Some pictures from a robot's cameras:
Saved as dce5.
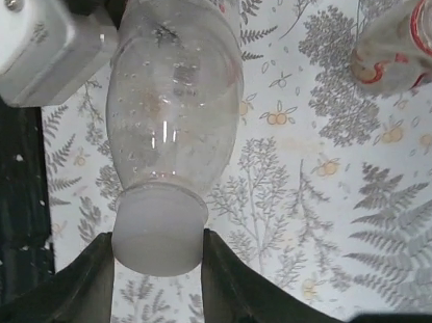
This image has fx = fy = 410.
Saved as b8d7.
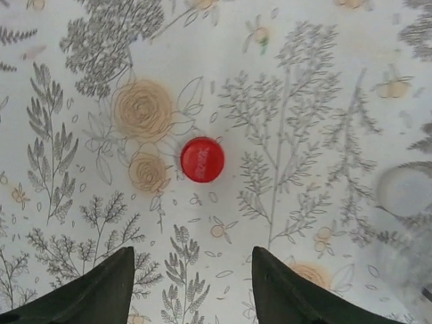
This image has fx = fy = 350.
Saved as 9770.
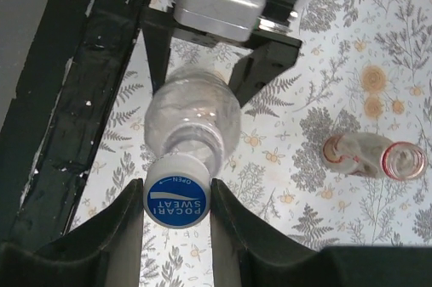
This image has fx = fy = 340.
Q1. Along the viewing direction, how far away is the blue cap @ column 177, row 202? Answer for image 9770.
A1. The picture puts the blue cap @ column 177, row 202 at a depth of 5.2 inches.

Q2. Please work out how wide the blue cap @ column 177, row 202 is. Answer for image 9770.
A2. Width-wise, the blue cap @ column 177, row 202 comes in at 1.0 inches.

